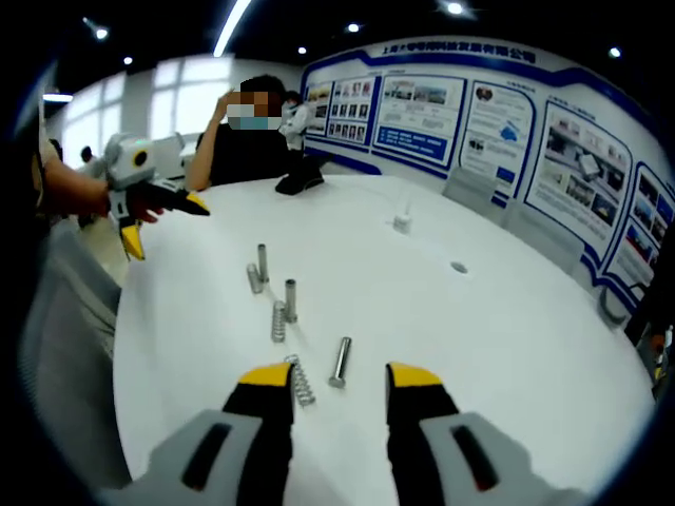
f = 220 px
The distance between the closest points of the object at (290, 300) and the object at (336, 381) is 0.060 m.
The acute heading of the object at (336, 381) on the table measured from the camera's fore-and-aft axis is 4°.
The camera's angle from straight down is 59°.
